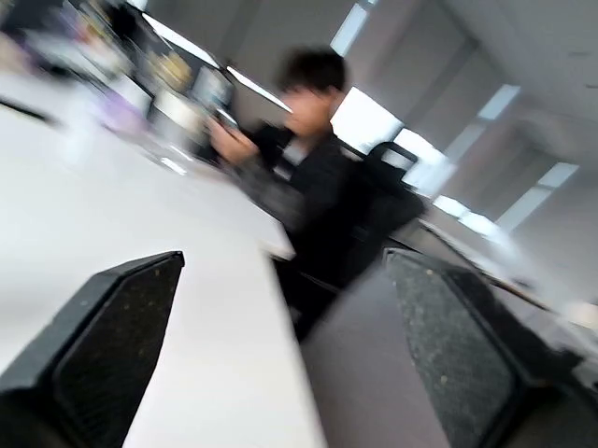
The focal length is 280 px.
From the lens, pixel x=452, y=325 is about 2.5 in away.
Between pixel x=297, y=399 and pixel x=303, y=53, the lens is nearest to pixel x=297, y=399.
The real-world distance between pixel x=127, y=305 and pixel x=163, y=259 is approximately 0.8 in.
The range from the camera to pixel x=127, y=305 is 2.7 in.
